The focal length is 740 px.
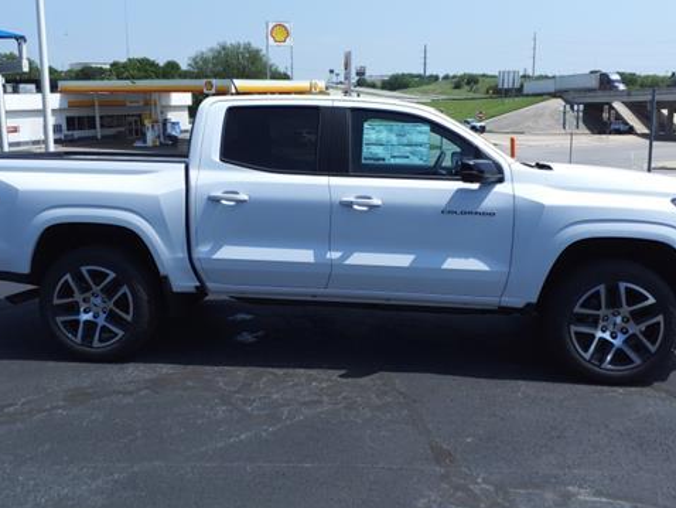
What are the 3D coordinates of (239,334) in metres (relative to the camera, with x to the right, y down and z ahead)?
(-0.78, 0.64, 5.88)

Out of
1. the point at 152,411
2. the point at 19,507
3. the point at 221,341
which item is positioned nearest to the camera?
the point at 19,507

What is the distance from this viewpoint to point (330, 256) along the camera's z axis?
16.1 feet

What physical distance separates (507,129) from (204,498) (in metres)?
73.7

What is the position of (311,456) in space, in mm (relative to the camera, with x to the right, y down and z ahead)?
(-136, 1049, 3886)

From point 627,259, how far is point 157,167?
10.5 feet

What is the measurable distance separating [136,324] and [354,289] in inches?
60.6

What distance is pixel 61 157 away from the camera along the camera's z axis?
534cm

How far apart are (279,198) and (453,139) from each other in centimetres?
121

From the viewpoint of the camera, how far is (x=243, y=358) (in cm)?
535

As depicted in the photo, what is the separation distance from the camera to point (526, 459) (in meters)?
3.86

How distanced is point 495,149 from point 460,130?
0.26 meters

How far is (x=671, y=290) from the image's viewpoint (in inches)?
188

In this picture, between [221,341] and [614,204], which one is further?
[221,341]

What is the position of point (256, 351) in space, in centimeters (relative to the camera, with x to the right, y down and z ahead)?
(-60, 72, 549)

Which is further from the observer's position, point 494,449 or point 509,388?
point 509,388

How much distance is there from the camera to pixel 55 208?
16.5ft

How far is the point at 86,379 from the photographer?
4.97 meters

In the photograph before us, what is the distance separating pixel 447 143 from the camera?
4.90 metres

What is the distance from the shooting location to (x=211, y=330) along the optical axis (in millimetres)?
6010

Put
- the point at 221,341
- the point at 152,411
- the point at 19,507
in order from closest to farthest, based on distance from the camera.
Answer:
1. the point at 19,507
2. the point at 152,411
3. the point at 221,341

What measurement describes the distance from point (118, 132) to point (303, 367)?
4733cm

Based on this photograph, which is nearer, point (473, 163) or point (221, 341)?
point (473, 163)
